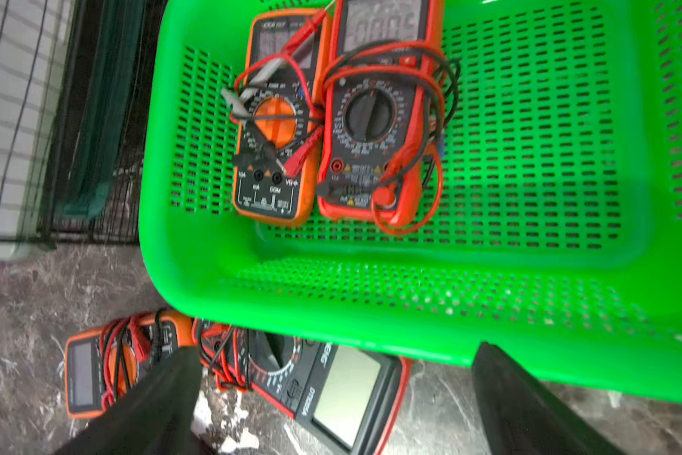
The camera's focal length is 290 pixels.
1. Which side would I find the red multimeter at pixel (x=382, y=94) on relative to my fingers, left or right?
Right for the red multimeter at pixel (x=382, y=94).
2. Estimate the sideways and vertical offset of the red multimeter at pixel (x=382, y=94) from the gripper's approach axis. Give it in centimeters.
Go 3.1 cm right and 5.7 cm up.
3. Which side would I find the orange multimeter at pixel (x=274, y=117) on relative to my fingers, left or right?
Left for the orange multimeter at pixel (x=274, y=117).
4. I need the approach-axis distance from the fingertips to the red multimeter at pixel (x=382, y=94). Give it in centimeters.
14.8 cm forward.
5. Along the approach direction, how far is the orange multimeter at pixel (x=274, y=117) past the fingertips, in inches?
6.9 in or so.
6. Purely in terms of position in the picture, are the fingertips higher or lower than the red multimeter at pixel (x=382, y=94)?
The fingertips are lower in the picture.
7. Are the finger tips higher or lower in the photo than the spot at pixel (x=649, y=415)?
The finger tips are higher in the photo.
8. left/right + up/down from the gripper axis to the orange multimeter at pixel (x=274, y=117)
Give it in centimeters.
You'd move 5.1 cm left and 3.7 cm up.
